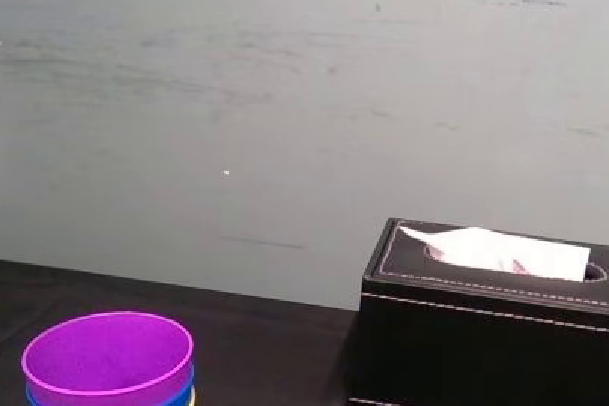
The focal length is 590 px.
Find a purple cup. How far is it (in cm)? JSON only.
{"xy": [112, 366], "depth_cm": 26.0}
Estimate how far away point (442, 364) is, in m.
0.35
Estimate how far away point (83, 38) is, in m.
0.74
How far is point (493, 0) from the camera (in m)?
0.63
